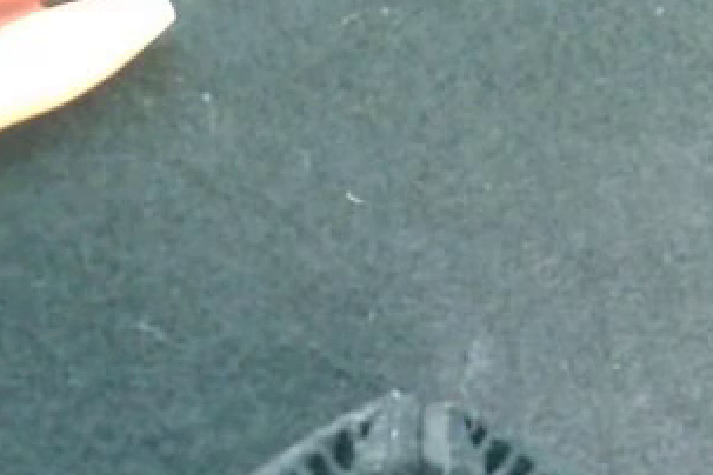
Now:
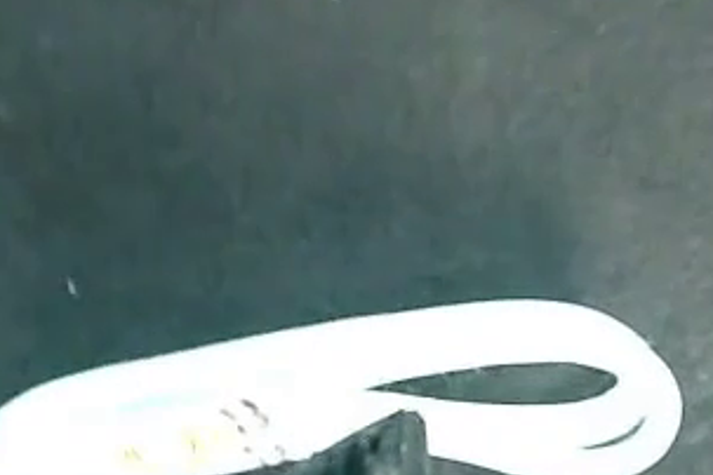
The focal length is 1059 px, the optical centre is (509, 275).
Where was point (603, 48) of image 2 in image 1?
out of view
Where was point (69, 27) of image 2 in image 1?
out of view
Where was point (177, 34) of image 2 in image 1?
out of view
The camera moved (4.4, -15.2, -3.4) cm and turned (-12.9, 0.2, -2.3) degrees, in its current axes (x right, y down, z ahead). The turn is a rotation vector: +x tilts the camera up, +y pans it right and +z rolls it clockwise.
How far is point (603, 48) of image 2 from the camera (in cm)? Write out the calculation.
In image 1: out of view, so can't triangulate
Depth ≈ 16.0 cm
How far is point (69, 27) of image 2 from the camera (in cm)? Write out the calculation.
In image 1: out of view, so can't triangulate
Depth ≈ 15.3 cm
